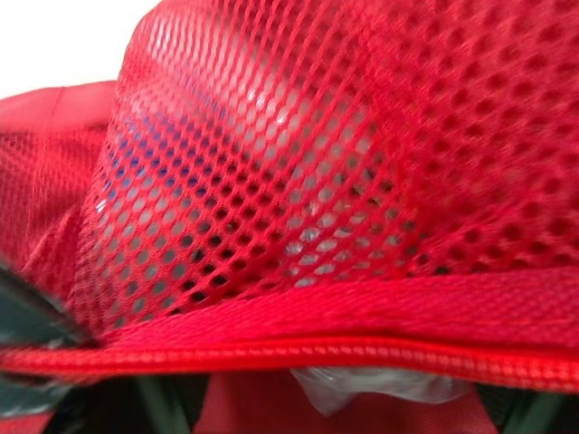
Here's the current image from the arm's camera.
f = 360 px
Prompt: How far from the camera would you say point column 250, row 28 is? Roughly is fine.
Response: 12 cm

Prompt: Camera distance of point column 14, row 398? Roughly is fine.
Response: 7 cm

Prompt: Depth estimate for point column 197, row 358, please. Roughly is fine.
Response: 7 cm

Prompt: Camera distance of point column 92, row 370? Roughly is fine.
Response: 7 cm

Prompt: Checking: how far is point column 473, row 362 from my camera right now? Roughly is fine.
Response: 7 cm

